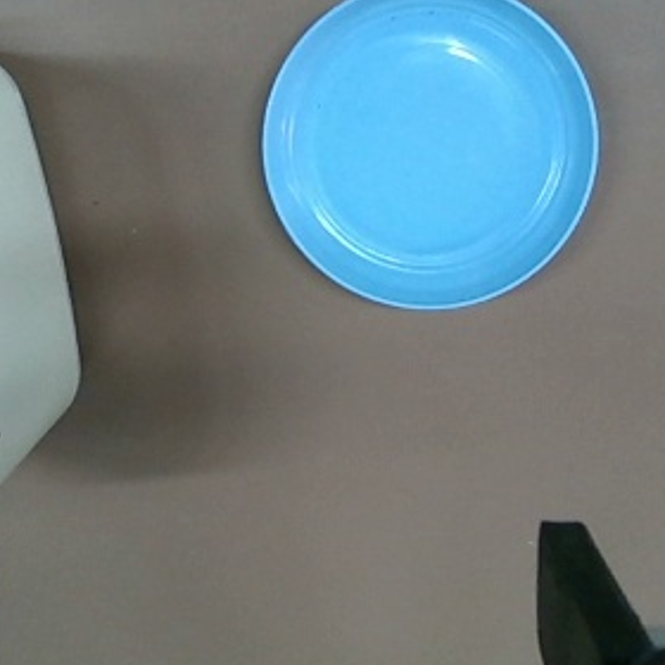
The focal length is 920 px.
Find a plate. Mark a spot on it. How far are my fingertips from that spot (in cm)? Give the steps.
Where the fingertips would meet: at (272, 545), depth ~ 16.4 cm
Plate: at (431, 115), depth ~ 55.8 cm
Ahead = object depth - fingertip depth = 55.8 - 16.4 = 39.4 cm
Right of the fingertips ~ 7.1 cm
Down from the fingertips ~ -11.2 cm
Total distance = sqrt(ahead**2 + right**2 + down**2) = sqrt(39.4**2 + 7.1**2 + (-11.2)**2) = 41.6 cm
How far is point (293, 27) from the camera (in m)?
0.56
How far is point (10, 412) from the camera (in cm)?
48.0
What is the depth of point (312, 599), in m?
0.63
